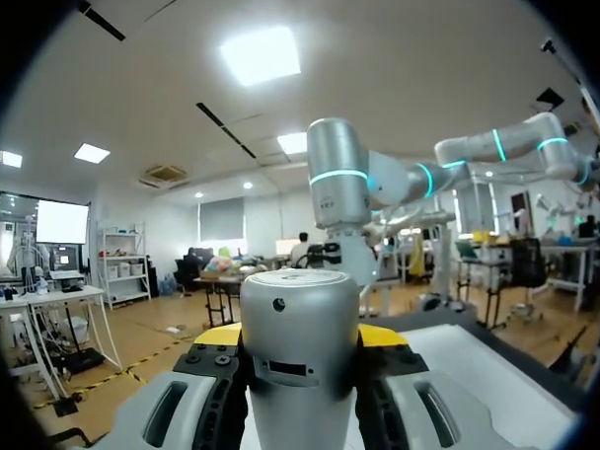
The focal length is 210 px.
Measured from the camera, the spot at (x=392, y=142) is 3.14 metres away.
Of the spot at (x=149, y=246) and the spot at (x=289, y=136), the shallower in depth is the spot at (x=289, y=136).
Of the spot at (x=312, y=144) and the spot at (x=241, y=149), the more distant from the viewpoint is the spot at (x=241, y=149).
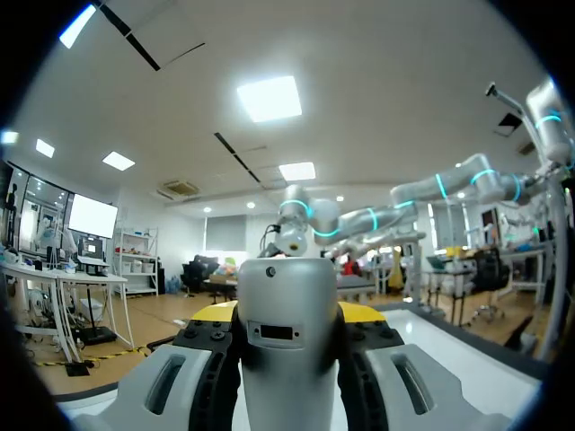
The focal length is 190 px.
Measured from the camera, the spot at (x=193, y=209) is 4.95 metres away.
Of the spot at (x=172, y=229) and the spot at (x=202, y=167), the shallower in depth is the spot at (x=202, y=167).
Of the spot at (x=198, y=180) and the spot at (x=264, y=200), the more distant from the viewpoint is the spot at (x=264, y=200).
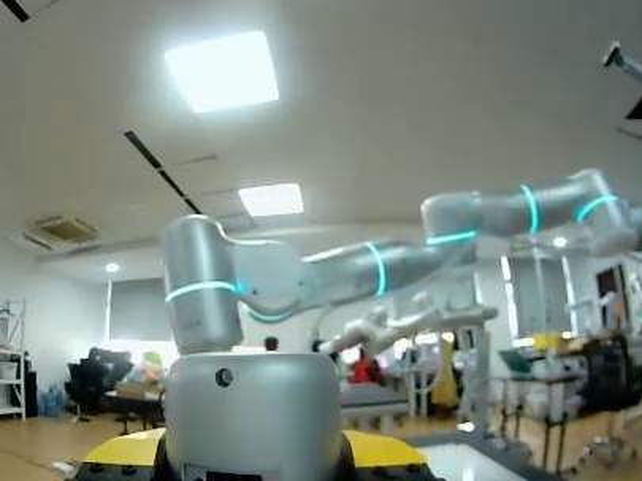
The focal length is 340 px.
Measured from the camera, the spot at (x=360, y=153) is 2.90 metres away.
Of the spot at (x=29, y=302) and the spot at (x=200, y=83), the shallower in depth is the spot at (x=200, y=83).
